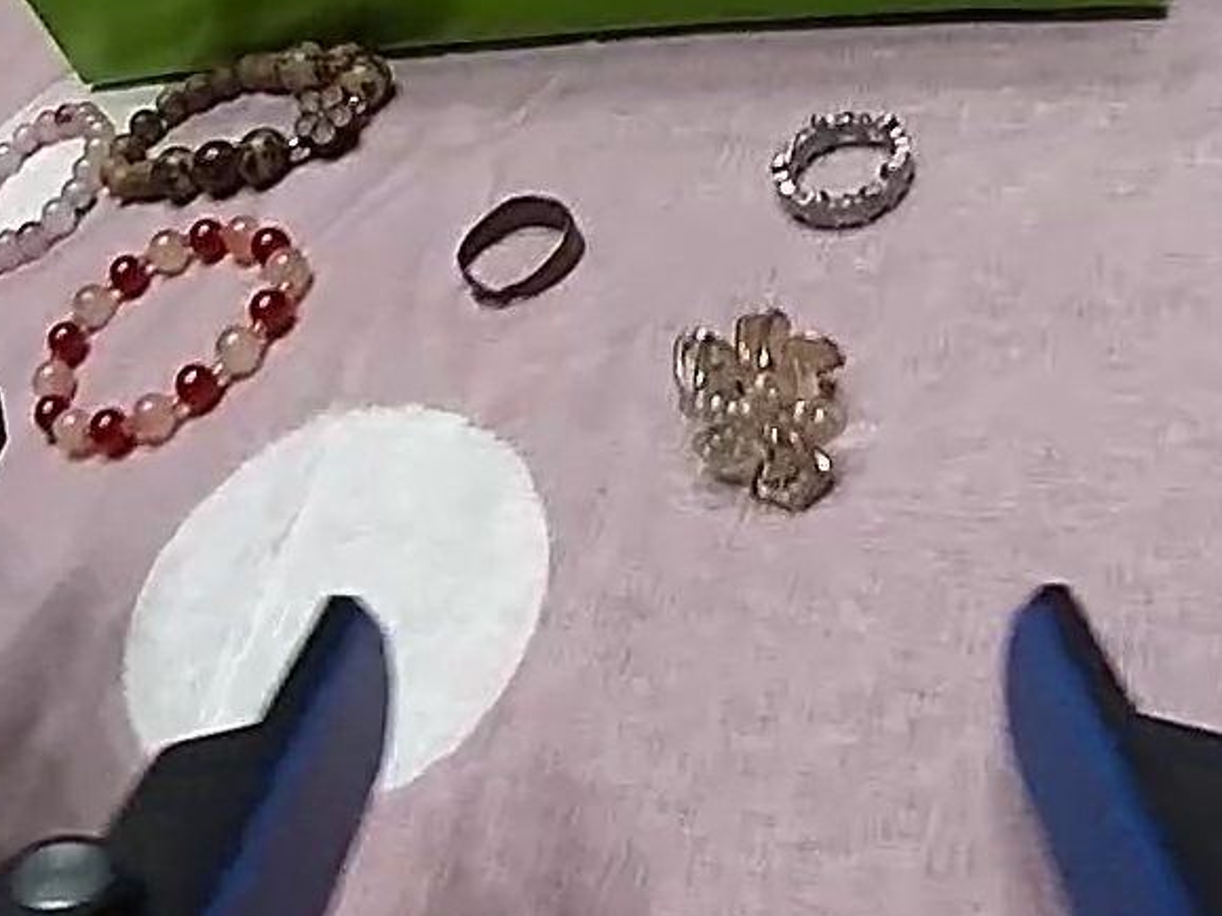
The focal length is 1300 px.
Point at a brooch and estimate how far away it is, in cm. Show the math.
Position in the image: (758, 408)
Opposite edges: (756, 311), (763, 507)
Size in pixels = √((763 - 756)² + (507 - 311)²) = 196 px
Real size ≈ 2.6 cm
Depth = focal length · real size / size in pixels = 1300 · 2.6 / 196 = 17.2 cm
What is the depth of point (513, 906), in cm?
13.9
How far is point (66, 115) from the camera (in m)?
0.309
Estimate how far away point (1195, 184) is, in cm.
18.3
